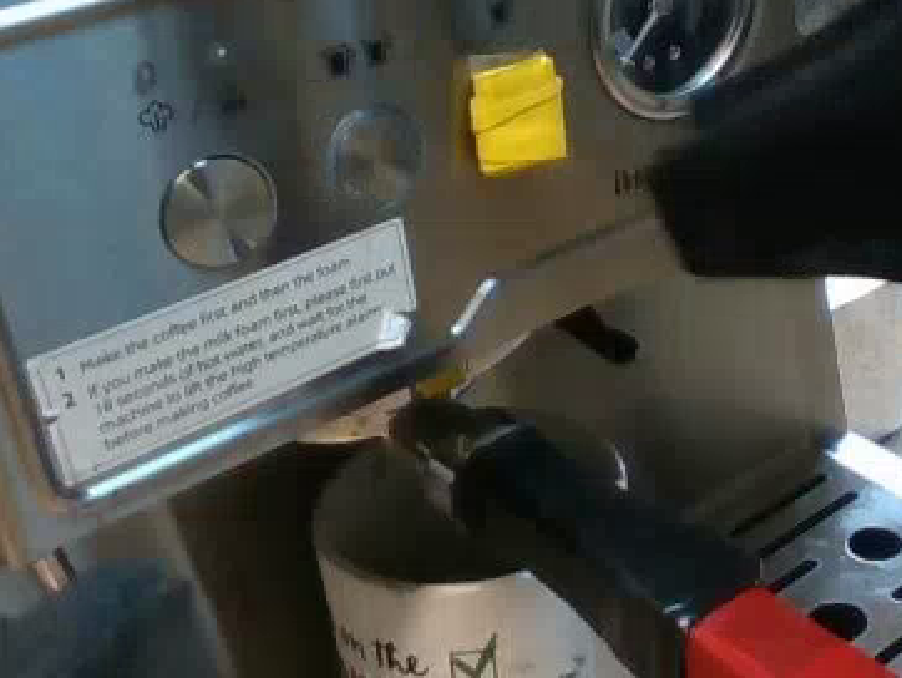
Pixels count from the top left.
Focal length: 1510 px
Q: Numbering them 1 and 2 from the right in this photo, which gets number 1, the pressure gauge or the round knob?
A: The pressure gauge.
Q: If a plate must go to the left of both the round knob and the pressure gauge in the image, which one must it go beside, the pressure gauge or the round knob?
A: The round knob.
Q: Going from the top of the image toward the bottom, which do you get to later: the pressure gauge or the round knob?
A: The round knob.
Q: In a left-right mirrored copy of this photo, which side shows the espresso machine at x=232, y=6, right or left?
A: Right.
